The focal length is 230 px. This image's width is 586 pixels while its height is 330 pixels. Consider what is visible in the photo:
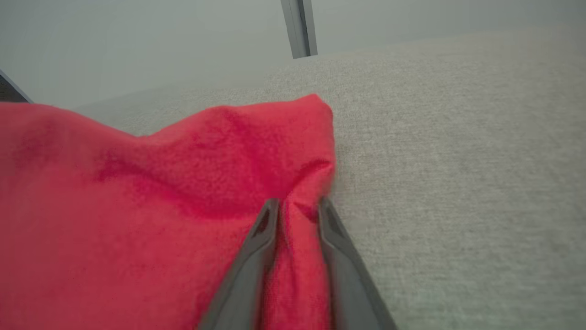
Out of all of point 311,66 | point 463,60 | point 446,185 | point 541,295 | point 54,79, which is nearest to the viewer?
point 541,295

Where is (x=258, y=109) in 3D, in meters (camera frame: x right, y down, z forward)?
(-0.016, -0.035, 0.106)

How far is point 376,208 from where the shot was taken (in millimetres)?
99

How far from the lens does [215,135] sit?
0.346 ft

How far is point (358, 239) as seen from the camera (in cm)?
9.1

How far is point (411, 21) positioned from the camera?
1.602 ft

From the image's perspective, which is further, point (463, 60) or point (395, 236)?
point (463, 60)

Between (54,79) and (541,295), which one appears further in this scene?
(54,79)

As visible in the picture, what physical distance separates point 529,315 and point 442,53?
0.211 metres

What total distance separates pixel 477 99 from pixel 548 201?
78 millimetres

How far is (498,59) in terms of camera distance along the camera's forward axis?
0.549ft

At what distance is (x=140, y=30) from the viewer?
57.6cm

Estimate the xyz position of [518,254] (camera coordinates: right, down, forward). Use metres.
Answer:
(0.078, 0.024, 0.075)

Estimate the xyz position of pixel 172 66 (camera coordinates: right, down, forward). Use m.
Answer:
(-0.343, -0.334, 0.643)

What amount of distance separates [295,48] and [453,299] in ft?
2.072

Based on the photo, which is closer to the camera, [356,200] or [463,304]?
[463,304]

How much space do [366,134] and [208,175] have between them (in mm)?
89

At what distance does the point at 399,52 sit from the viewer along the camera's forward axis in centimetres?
21.8

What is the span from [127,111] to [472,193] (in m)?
0.337

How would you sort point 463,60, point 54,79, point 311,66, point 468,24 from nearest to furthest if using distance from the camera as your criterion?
point 463,60
point 311,66
point 468,24
point 54,79

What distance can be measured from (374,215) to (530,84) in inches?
5.65

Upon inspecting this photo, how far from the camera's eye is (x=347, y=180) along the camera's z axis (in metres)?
0.112

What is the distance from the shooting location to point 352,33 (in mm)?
526
